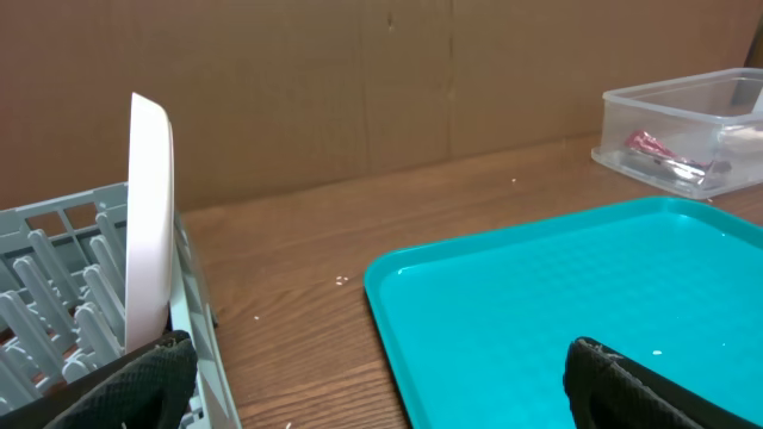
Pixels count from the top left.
Compute the distance from the fingertips to the teal serving tray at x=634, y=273.
=> 373 mm
